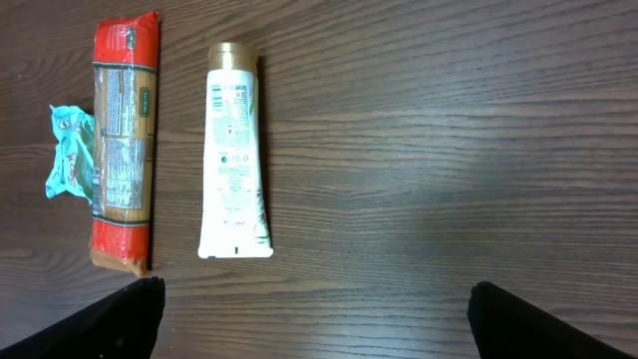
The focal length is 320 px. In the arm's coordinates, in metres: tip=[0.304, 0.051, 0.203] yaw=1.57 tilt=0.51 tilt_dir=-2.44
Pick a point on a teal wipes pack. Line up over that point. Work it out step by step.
Teal wipes pack: at (72, 173)
Where the gripper would land: (395, 205)
Offset right in the image ≈ -0.396 m
Offset up in the image ≈ 0.024 m
Image right, in the arm's axes = (cos(yaw), sin(yaw)) = (cos(1.57), sin(1.57)) = (0.001, 1.000)
Image up, in the arm's axes = (-sin(yaw), cos(yaw)) = (-1.000, 0.001)
Move = offset right · image right + offset up · image up = -0.396 · (0.001, 1.000) + 0.024 · (-1.000, 0.001) = (-0.024, -0.396) m
New position = tip + move = (0.304, 0.051) + (-0.024, -0.396) = (0.280, -0.345) m
Length of the move = √((-0.024)² + (-0.396)²) = 0.397 m
Already lined up (within 0.02 m)? 0.397 ≥ 0.02, so no
